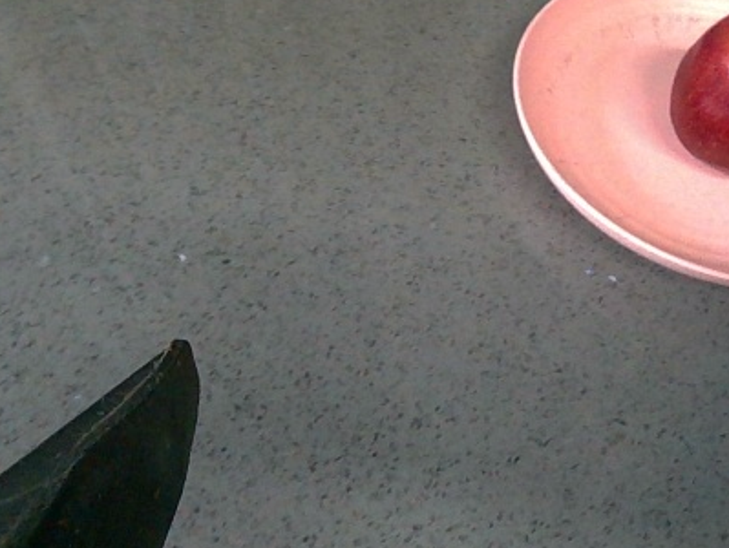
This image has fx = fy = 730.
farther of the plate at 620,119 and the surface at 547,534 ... the plate at 620,119
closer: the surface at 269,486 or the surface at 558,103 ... the surface at 269,486
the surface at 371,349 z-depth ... 0.308 m
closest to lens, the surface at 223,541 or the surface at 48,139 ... the surface at 223,541
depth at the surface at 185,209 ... 0.353 m
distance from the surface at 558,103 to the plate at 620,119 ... 0.034 m
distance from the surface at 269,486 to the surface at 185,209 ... 0.142 m
